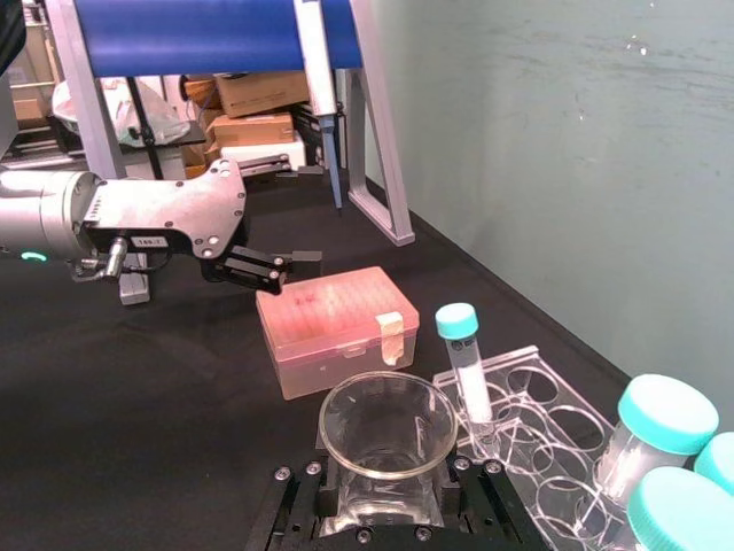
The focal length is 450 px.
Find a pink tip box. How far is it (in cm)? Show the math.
Location: (335, 327)
Opposite edges: (269, 347), (413, 307)
Size in the image = √((413 - 269)² + (347 - 307)²) = 149 px
Physical size ≈ 11.8 cm
Depth = focal length · physical size / size in the image = 450 · 11.8 / 149 = 35.6 cm
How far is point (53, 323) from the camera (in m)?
0.429
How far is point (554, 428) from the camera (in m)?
0.297
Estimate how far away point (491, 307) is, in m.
0.462
